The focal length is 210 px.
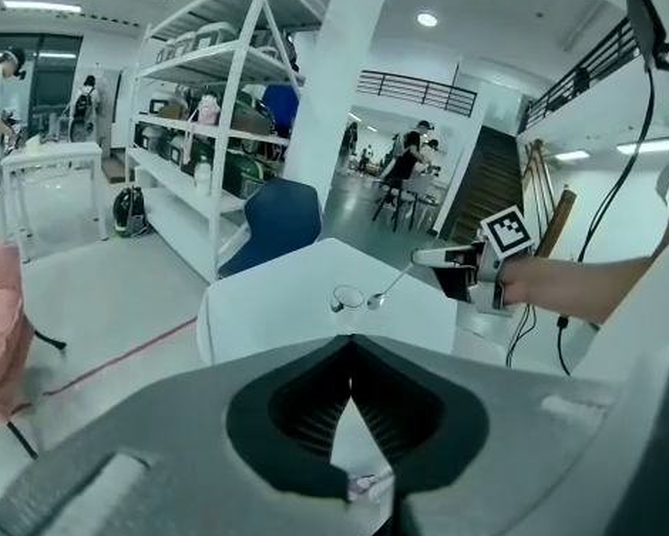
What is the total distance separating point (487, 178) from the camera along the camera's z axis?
3390 mm

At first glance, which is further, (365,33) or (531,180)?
(531,180)

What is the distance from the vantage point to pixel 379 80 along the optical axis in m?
5.061

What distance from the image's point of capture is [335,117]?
1.091 m

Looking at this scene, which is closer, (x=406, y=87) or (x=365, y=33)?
(x=365, y=33)

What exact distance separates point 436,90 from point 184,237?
735.4 centimetres

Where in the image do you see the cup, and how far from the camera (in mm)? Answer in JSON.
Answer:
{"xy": [345, 297], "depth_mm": 537}

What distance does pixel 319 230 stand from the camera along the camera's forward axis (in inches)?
46.90

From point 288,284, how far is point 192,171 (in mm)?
1396

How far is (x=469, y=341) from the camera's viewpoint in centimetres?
128.3

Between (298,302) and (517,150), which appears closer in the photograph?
(298,302)

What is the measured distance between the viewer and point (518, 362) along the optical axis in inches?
48.54

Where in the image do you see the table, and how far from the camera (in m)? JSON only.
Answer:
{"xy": [272, 312], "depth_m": 0.559}

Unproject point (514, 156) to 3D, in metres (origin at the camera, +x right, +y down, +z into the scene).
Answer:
(4.504, -2.663, 3.828)

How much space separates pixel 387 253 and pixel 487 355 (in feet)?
4.503

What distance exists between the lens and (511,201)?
306.0cm

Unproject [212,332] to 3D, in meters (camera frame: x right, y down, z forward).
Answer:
(-0.358, 0.198, 0.601)

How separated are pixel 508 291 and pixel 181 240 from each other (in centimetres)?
194.6

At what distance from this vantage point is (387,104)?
509.5 centimetres

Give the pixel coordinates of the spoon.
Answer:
[394, 278]
